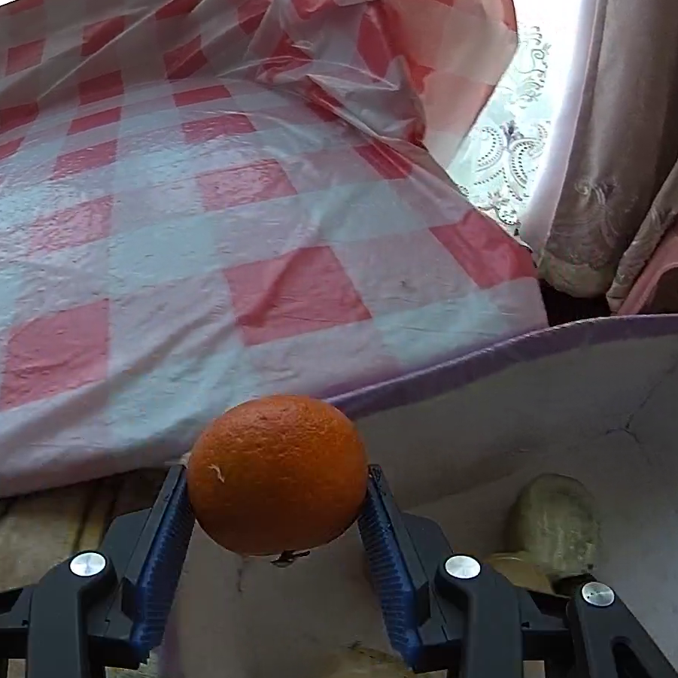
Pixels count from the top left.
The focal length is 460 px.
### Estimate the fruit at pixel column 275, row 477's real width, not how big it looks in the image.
I'd put it at 1.6 inches.

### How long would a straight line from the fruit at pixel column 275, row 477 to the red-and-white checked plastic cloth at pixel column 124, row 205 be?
About 9.3 inches, straight-line.

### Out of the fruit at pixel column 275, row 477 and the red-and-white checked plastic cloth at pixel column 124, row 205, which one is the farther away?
The red-and-white checked plastic cloth is farther.

